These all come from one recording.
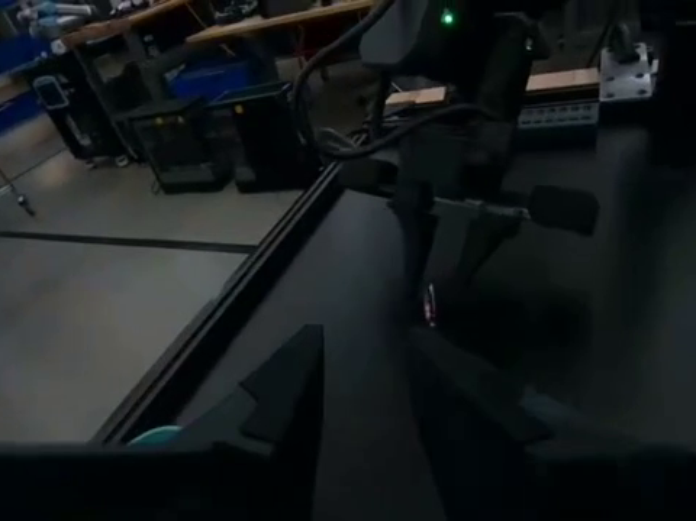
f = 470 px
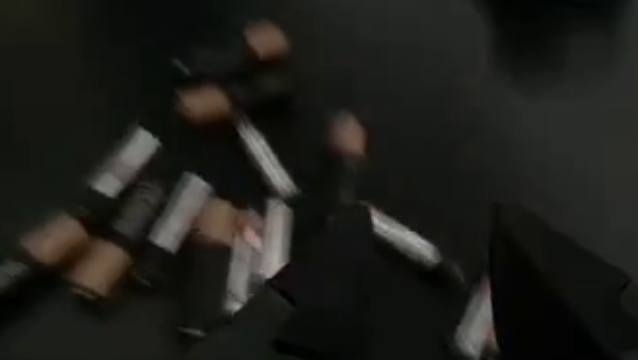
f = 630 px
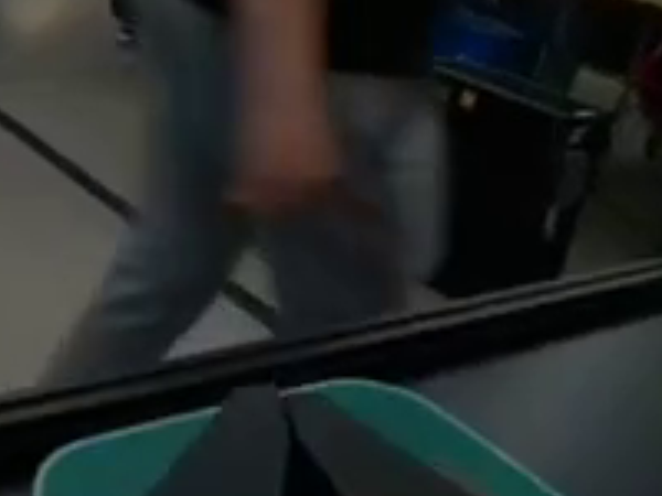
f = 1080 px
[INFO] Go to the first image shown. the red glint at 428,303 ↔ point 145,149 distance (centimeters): 292.3
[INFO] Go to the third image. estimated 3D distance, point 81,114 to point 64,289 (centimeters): 129.5
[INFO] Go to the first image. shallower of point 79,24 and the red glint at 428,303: red glint at 428,303
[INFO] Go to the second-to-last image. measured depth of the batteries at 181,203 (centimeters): 23.5
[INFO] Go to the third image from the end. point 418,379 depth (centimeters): 9.6
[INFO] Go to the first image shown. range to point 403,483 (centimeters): 26.9
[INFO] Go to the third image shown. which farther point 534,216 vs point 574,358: point 534,216
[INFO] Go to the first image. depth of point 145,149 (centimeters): 287.6
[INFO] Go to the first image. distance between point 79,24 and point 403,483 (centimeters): 402.2
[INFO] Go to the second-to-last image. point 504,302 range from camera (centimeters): 9.2
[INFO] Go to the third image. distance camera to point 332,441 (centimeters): 9.2
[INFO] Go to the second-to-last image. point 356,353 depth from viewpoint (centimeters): 8.3
